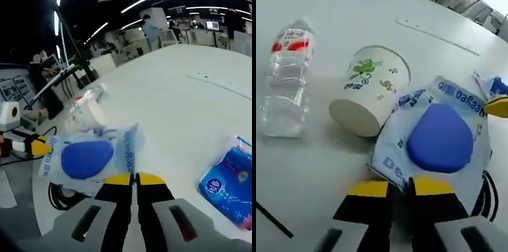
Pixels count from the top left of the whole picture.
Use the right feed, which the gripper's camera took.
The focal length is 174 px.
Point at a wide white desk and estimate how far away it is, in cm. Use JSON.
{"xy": [379, 4], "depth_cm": 49.6}
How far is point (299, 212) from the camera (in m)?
0.101
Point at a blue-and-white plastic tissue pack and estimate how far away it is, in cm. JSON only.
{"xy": [394, 143], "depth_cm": 14.6}
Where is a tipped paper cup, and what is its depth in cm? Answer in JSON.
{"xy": [367, 90], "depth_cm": 14.7}
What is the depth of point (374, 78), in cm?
15.6
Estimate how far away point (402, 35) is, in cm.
38.1
